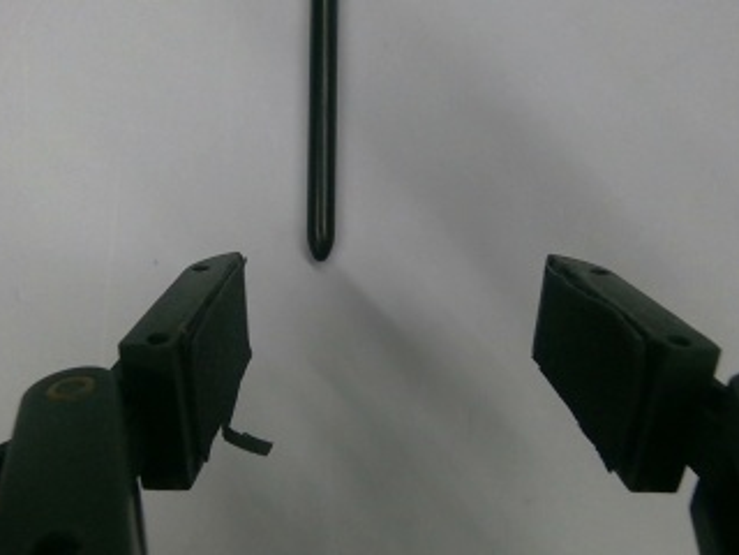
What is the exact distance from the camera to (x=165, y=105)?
131mm

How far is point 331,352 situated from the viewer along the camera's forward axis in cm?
13.5

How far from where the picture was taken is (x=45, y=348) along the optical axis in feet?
0.420

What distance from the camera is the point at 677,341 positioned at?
0.231 feet

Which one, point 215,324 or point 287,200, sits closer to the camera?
point 215,324

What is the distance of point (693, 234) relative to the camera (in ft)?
0.471

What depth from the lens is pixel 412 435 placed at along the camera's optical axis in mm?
137

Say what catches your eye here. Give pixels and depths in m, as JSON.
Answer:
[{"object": "brush handle", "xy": [322, 128], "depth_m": 0.130}]

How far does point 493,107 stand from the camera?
0.139 metres

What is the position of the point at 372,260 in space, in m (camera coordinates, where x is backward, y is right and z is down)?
(-0.136, 0.001, -0.005)

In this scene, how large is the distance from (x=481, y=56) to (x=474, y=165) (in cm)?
3.0

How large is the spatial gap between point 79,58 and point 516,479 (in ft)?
0.534

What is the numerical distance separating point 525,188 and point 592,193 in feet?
0.063

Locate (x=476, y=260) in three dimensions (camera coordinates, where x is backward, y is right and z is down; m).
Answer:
(-0.138, 0.029, -0.005)

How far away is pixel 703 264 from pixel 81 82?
0.580 ft

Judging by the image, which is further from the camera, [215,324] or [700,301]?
[700,301]

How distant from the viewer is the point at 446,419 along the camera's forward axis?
137mm

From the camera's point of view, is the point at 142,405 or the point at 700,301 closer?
the point at 142,405
